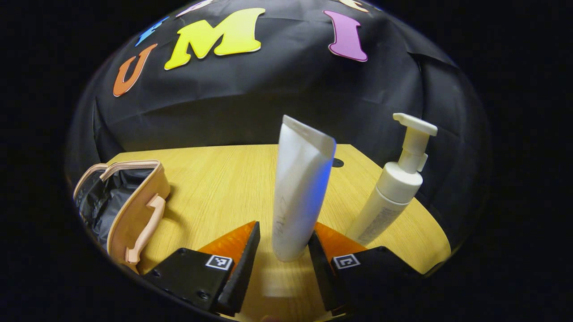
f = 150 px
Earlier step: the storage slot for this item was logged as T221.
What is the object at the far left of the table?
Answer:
An open pinkish-tan bag
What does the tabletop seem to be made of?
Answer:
Light wood
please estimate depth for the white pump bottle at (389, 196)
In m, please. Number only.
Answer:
0.091
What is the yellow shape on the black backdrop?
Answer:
It is a letter M.
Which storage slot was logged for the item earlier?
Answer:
T221
